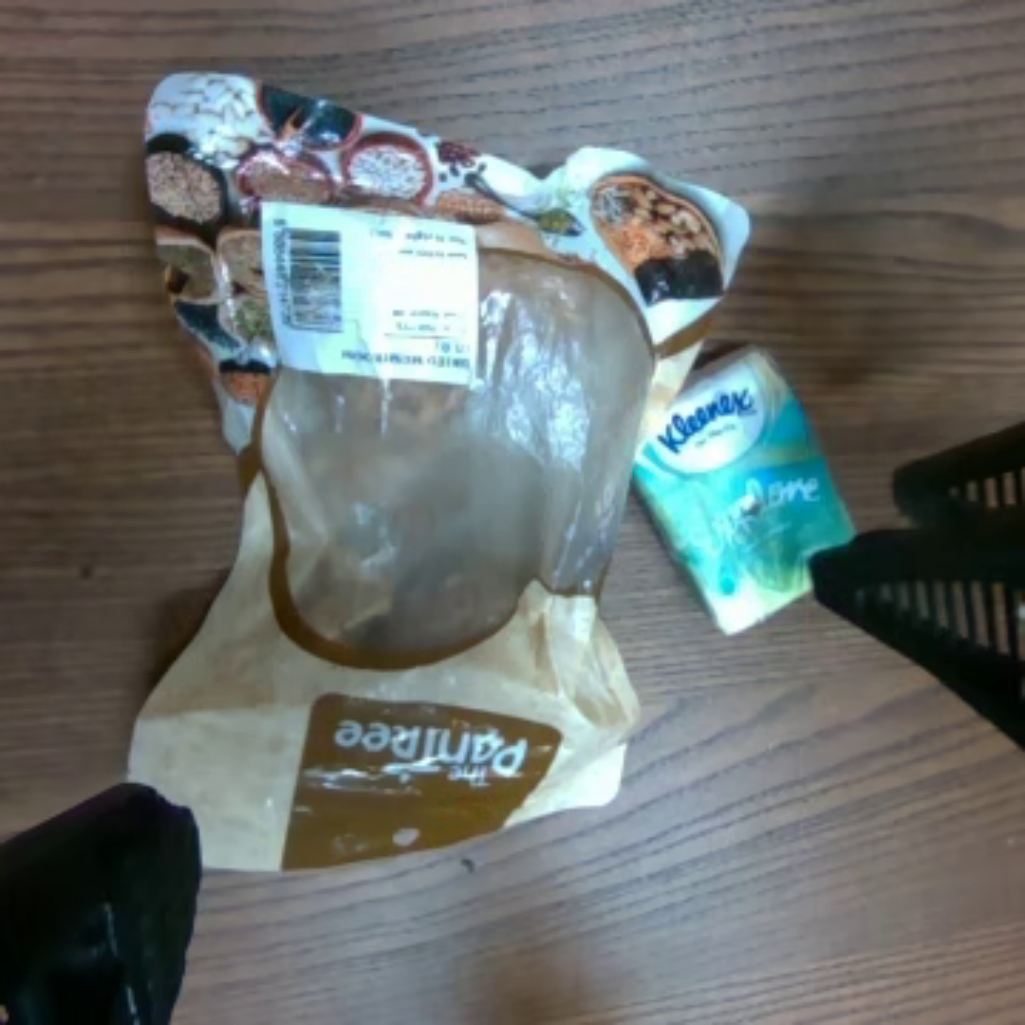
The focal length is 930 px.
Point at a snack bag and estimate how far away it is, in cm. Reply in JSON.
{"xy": [439, 303], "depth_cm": 21.9}
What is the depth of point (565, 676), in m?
0.260
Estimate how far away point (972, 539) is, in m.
0.194
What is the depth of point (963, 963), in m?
0.386
